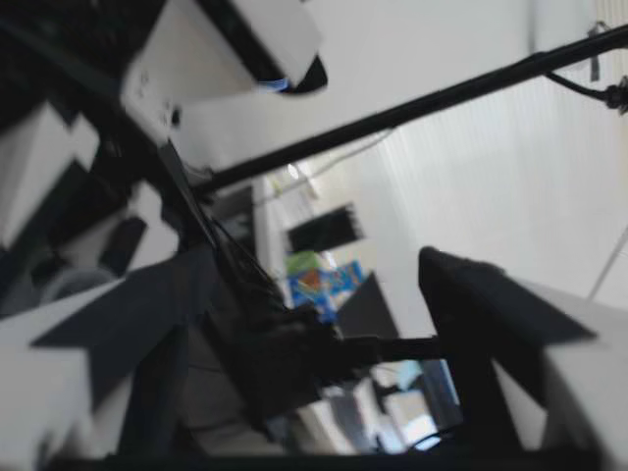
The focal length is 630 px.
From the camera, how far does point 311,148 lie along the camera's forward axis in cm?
74.7

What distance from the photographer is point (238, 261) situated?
2.747ft

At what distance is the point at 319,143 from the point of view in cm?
74.5

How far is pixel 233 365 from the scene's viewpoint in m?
0.730

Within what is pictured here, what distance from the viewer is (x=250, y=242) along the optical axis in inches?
47.19

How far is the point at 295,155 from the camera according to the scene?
0.752 meters

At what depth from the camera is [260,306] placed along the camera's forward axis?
0.804m

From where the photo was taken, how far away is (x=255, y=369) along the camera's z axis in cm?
75.2
